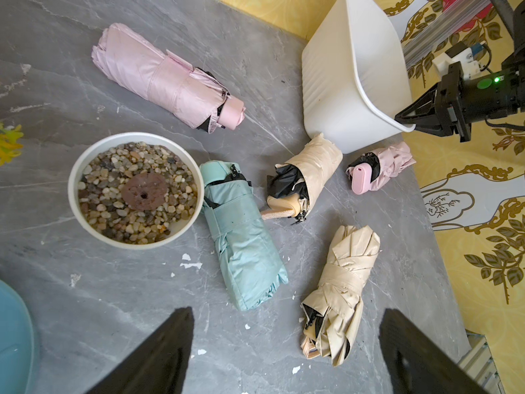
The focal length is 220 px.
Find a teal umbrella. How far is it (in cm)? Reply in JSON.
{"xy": [252, 268], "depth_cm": 24.4}
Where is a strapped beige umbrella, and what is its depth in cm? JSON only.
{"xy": [332, 306], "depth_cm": 28.9}
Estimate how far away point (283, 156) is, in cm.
38.4
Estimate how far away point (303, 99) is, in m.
0.442
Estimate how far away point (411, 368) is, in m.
0.073
